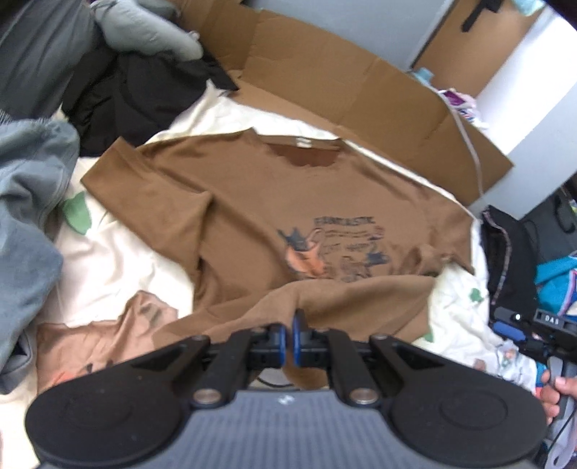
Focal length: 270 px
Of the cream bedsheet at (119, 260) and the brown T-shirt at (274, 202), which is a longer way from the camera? the brown T-shirt
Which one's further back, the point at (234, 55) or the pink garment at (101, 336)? the point at (234, 55)
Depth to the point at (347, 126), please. roughly 60.3 centimeters
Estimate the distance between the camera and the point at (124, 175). roughly 29.9 centimeters
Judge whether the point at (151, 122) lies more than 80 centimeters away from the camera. no
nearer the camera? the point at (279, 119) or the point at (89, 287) the point at (89, 287)
